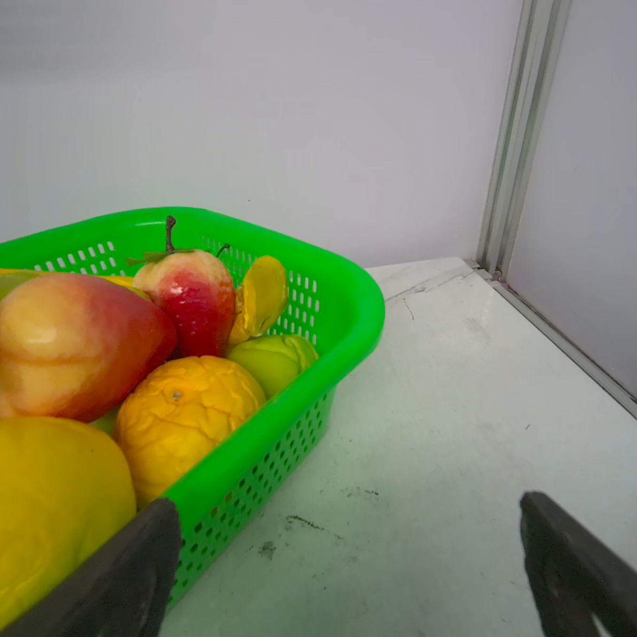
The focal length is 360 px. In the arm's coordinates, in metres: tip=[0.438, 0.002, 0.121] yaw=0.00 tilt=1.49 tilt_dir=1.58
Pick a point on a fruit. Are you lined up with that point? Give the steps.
Fruit: at (18, 498)
Where the gripper would land if lowered vertically: below the picture
Error right in the picture ≈ -0.090 m
Error up in the picture ≈ 0.006 m
Picture right, in the arm's axes = (cos(yaw), sin(yaw)) = (cos(0.00), sin(0.00)) = (1.000, 0.000)
Picture up, in the arm's axes = (-sin(yaw), cos(yaw)) = (0.000, 1.000)
Move = error right × picture right + error up × picture up = -0.090 × (1.000, 0.000) + 0.006 × (0.000, 1.000) = (-0.090, 0.006) m
Target = tip + move = (0.438, 0.002) + (-0.090, 0.006) = (0.348, 0.008) m
Length of the move = √((-0.090)² + 0.006²) = 0.090 m
Lined up (within 0.02 m)? 0.090 ≥ 0.02, so no
